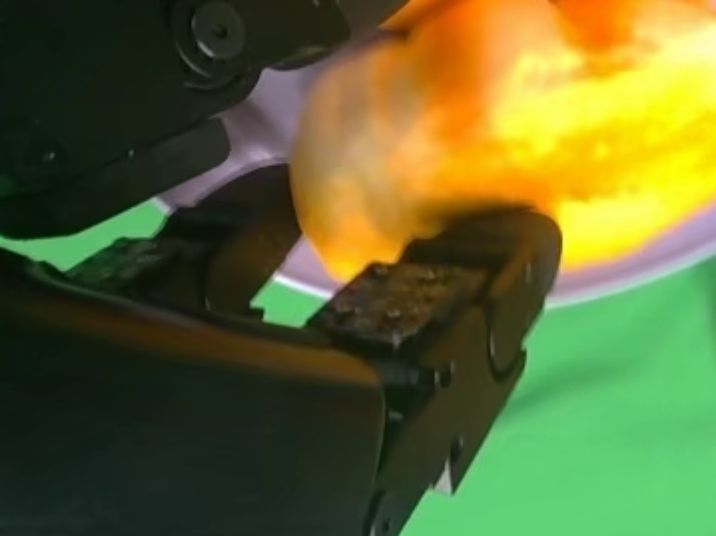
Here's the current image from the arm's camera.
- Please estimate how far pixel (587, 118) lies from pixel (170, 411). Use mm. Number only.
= 84
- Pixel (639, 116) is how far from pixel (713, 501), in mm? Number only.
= 328
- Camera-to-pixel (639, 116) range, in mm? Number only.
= 122
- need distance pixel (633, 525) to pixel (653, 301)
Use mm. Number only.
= 190
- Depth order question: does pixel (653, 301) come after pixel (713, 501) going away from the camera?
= no
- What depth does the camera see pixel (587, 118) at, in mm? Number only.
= 120
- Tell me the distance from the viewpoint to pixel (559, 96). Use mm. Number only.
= 117
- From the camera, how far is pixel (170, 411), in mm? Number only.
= 63
